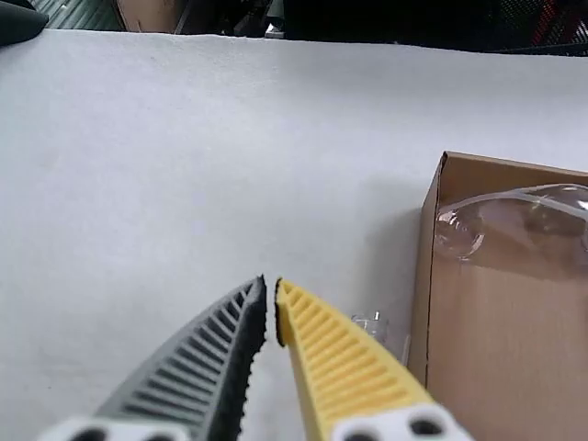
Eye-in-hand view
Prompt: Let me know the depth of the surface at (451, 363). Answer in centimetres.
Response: 21.6cm

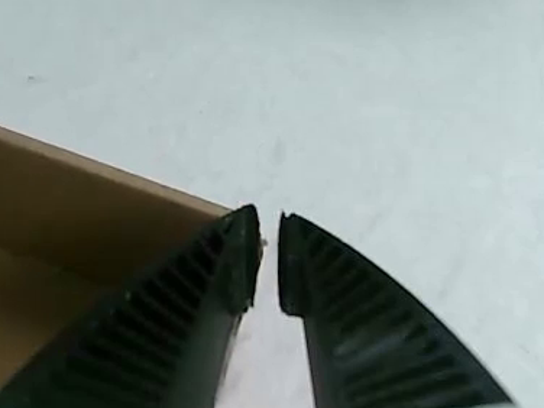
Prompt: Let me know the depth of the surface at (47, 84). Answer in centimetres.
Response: 24.2cm

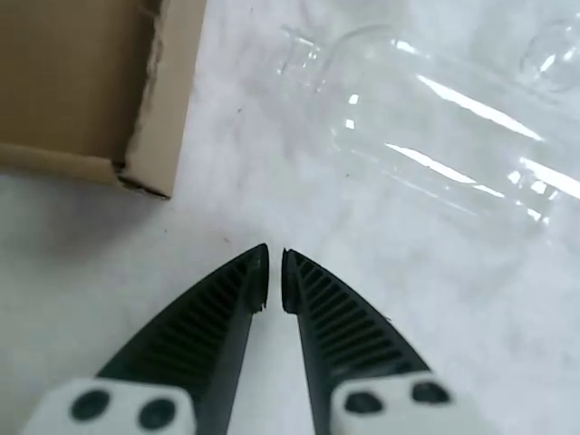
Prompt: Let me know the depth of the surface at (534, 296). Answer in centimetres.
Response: 17.1cm

